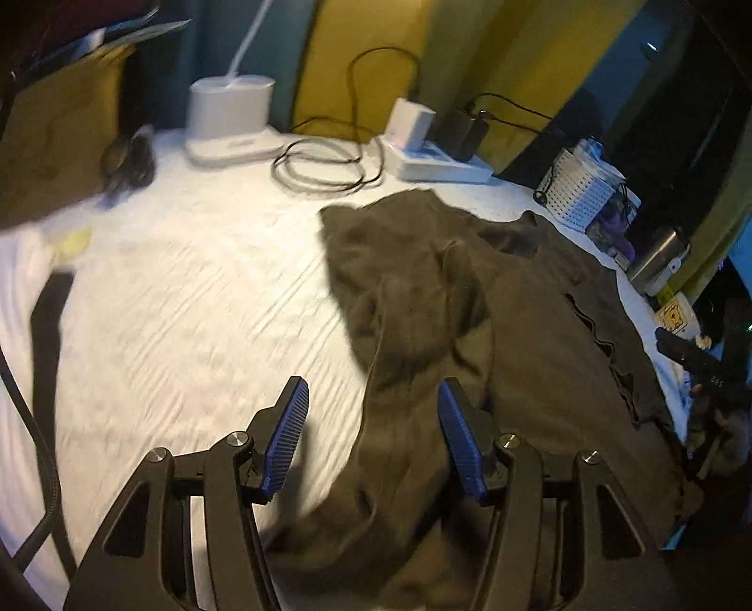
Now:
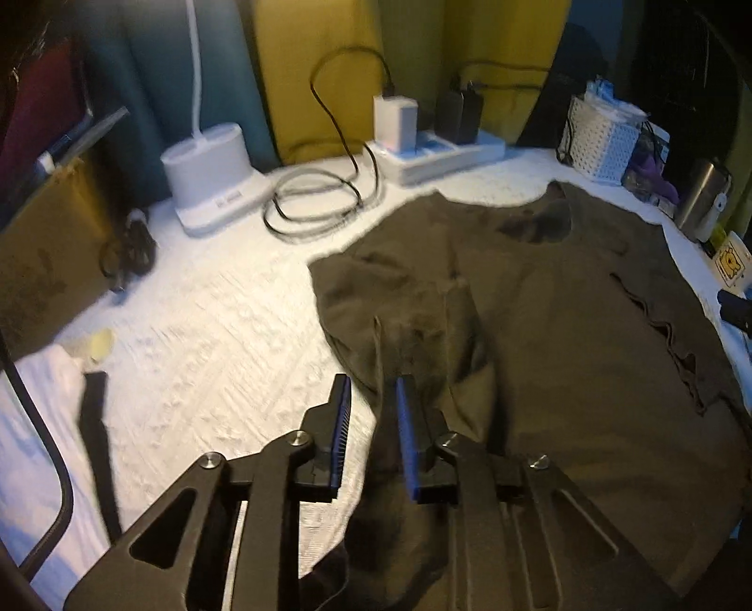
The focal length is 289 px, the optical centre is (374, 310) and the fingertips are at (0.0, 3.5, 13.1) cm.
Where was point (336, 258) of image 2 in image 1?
[351, 210]
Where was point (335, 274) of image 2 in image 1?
[352, 220]
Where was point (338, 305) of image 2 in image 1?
[352, 247]
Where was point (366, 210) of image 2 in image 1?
[366, 188]
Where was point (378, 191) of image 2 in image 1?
[379, 176]
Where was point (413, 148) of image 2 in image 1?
[416, 151]
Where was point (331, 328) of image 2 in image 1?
[343, 264]
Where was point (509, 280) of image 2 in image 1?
[485, 274]
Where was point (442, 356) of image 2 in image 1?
[444, 309]
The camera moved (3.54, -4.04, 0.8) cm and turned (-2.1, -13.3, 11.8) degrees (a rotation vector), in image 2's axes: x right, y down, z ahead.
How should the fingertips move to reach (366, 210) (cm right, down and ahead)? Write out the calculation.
Match in image 1: (366, 188)
Lens distortion: small
With the camera's turn undone = (366, 188) rotated by (2.1, 13.3, -11.8) degrees = (407, 171)
Shift in x = 407 − 366 = 41 px
Pixels from centre = 407 − 374 = 33 px
Depth = (focal length × move right − pixels from centre × move ahead) / shift = (289 × 3.54 − 33 × 0.8) / 41 = (1023.06 − 26.4) / 41 = 996.66 / 41 = 24.3 cm
Right of the camera ≈ -0.7 cm
Down from the camera ≈ -8.7 cm
From the fingertips = (right, down, depth) − fingertips = (-0.7, -8.7, 24.3) − (0.0, 3.5, 13.1) = (-0.7, -12.2, 11.2) cm
Would the fingertips close on that exact spot? no
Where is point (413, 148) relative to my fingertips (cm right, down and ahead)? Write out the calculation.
Match in image 1: (416, 151)
Lens distortion: too large to triangulate
Depth by eye ≈ 27.5 cm
Right of the camera ≈ 4.2 cm
Down from the camera ≈ -17.4 cm
From the fingertips = (right, down, depth) − fingertips = (4.2, -17.4, 27.5) − (0.0, 3.5, 13.1) = (4.2, -20.9, 14.4) cm
Would the fingertips close on that exact spot? no
